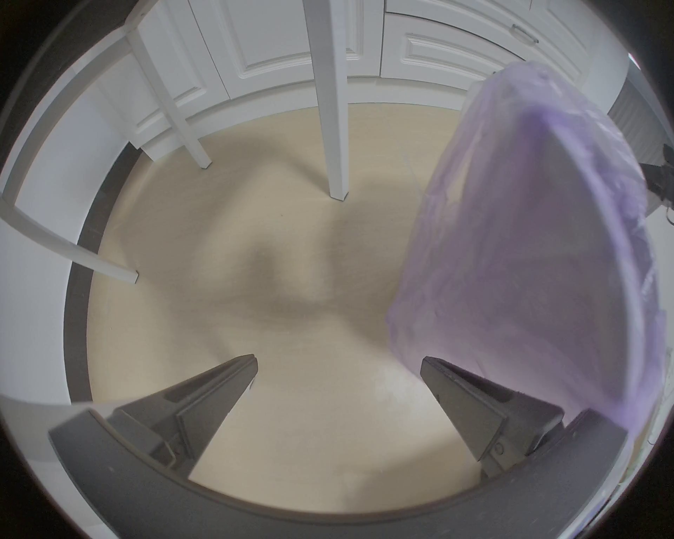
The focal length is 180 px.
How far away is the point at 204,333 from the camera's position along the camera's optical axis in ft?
0.802

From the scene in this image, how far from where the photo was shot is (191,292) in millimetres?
266

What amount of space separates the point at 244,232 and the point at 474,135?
24.38 inches

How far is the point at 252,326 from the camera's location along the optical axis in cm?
24.5

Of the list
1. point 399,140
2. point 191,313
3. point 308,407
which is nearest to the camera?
point 308,407

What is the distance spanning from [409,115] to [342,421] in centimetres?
68.5

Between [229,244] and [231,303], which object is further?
[229,244]

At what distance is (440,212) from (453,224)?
0.031 m

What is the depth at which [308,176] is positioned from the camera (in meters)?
0.322

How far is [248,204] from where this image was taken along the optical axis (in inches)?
12.22

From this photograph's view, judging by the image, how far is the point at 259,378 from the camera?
0.738 feet

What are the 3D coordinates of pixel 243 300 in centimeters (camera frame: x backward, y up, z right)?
(-25.7, -4.5, -14.1)

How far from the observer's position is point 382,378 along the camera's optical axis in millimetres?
217

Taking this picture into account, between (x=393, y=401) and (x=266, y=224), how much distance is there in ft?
1.099

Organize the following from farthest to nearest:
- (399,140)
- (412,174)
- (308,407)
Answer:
(399,140) > (412,174) > (308,407)

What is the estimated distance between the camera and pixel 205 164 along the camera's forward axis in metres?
0.353

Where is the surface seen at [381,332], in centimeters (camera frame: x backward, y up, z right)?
(-23.5, -8.4, 6.1)

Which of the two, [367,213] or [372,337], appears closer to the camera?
[372,337]

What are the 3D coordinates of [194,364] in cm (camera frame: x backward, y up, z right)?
(-22.9, -15.5, -23.3)

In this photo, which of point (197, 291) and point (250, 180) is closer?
point (197, 291)

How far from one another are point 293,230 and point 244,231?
0.093 meters

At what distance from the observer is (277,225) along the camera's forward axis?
291mm

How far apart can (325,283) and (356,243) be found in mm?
76
